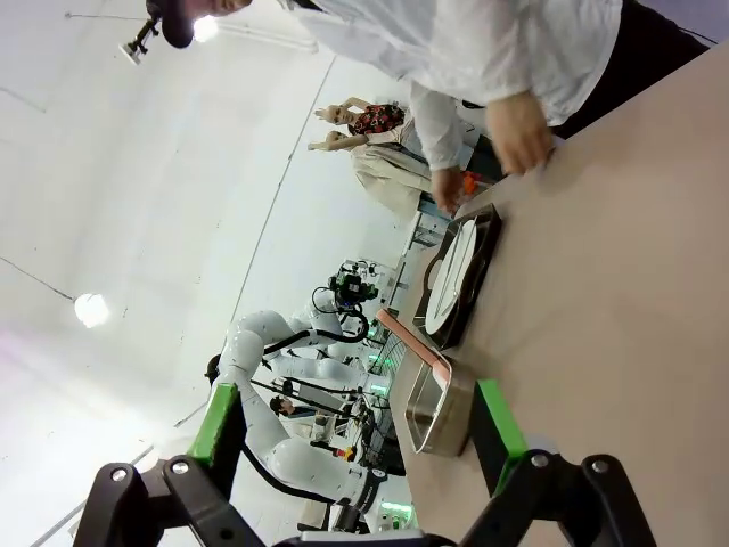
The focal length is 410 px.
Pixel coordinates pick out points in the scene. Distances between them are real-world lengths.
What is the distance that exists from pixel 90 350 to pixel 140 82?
10.557 feet

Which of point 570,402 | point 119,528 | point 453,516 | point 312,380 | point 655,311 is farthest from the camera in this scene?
point 312,380

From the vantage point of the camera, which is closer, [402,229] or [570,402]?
[570,402]

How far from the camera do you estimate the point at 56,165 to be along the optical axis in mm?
3555

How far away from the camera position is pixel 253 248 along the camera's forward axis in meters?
4.265

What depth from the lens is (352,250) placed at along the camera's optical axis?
440.0cm

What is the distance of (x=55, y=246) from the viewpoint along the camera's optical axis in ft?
12.248

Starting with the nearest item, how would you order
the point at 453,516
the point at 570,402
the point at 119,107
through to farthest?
the point at 570,402 < the point at 453,516 < the point at 119,107

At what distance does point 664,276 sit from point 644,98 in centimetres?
20.8

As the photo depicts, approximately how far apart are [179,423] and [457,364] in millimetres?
4379

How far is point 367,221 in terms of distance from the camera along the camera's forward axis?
173.41 inches

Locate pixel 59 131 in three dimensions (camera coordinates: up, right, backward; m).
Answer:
(1.673, -3.435, -3.489)

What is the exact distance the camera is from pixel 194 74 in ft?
13.410

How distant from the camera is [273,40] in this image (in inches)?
166.85

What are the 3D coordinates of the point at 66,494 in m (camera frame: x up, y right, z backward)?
(-1.685, -2.377, -2.325)

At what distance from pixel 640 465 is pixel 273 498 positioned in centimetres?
398.4

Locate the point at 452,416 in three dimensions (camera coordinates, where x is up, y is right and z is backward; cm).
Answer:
(-17.0, 10.8, -49.3)

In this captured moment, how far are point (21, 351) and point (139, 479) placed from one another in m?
4.866

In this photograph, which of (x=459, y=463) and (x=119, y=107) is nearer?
(x=459, y=463)

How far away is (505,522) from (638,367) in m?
0.239

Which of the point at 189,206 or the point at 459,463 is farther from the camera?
the point at 189,206

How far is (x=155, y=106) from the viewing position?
403.0cm

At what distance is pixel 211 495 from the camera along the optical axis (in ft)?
0.263
